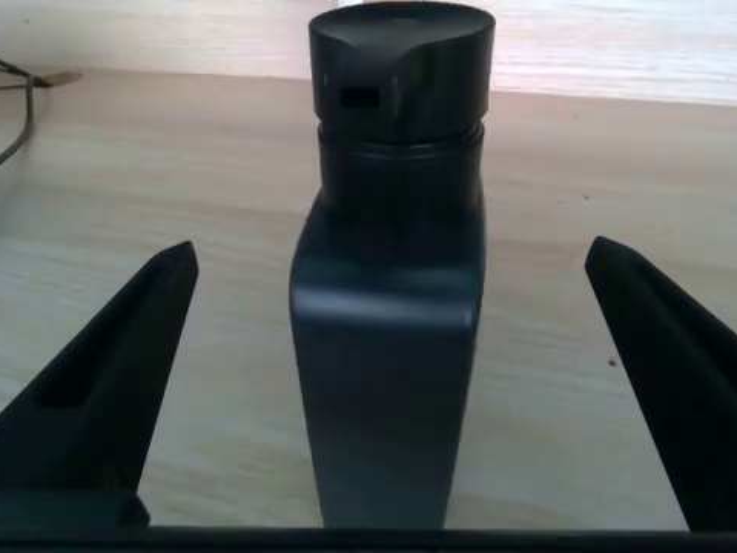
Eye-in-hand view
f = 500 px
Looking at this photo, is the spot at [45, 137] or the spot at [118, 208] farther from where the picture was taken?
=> The spot at [45, 137]
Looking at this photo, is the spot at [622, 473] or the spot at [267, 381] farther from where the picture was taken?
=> The spot at [267, 381]
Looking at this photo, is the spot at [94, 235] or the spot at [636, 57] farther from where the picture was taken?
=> The spot at [636, 57]
